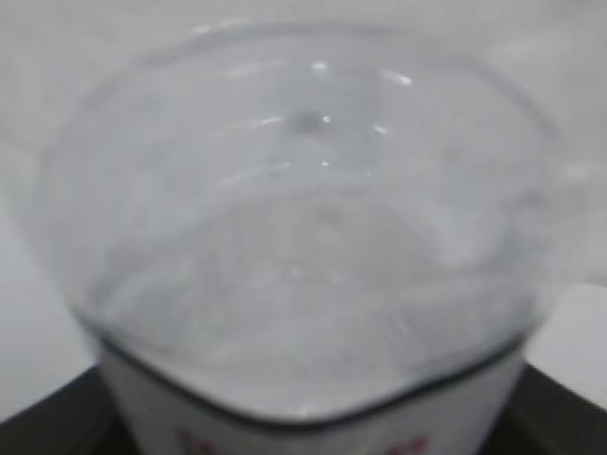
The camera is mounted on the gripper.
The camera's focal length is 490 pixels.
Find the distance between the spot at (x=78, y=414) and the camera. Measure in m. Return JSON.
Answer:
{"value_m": 0.072}
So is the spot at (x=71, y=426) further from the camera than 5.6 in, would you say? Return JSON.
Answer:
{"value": false}
